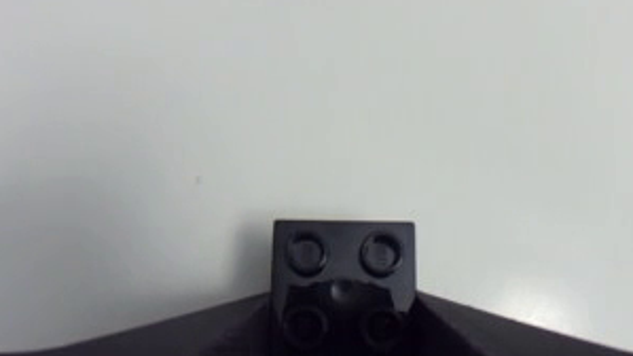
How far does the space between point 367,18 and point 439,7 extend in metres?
0.025

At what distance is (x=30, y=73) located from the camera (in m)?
0.143

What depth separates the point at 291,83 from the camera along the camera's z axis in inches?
5.59

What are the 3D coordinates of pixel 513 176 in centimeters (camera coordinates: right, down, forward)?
(5.8, 0.0, 13.5)

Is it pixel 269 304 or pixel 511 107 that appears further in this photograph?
pixel 511 107

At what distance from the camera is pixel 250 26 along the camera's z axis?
5.81 inches

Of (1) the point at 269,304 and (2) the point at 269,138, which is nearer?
(1) the point at 269,304

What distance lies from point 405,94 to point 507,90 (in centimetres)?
3.4

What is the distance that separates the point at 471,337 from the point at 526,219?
7.6cm

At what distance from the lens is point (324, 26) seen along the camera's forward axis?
5.82 inches

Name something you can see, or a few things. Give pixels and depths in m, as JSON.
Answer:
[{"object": "black brick", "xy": [344, 274], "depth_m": 0.103}]

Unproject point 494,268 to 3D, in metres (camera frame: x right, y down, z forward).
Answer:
(0.050, 0.025, 0.128)

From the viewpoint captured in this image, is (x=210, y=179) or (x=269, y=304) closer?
(x=269, y=304)

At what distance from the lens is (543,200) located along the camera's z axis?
133 mm

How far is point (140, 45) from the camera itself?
0.146 metres

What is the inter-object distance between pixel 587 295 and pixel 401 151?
7.2cm

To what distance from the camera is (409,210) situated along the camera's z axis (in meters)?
0.132

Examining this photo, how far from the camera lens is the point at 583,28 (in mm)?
151
